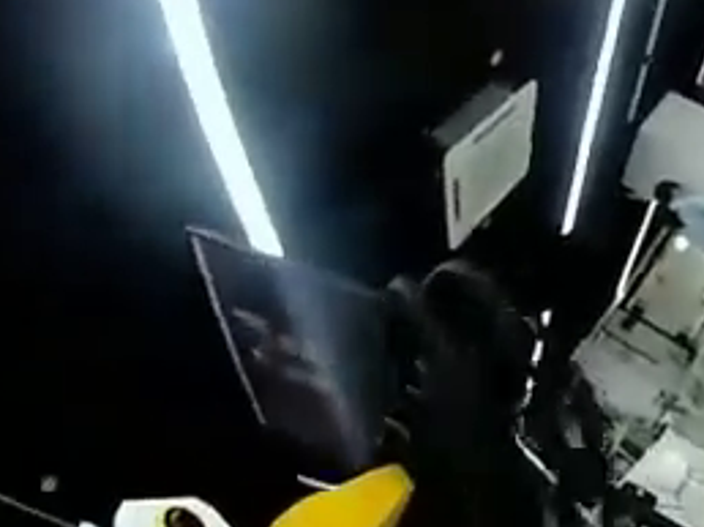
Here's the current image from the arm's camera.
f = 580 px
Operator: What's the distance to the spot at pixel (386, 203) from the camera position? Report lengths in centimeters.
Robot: 344.2 centimeters.
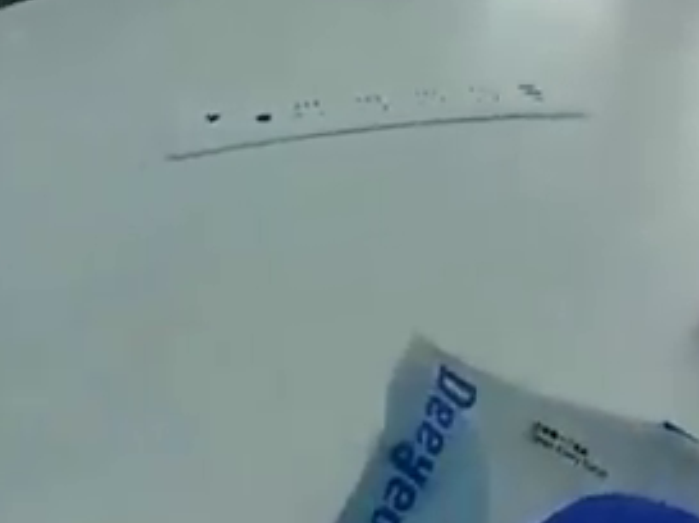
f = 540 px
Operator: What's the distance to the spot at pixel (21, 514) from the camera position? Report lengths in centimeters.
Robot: 14.9 centimeters.
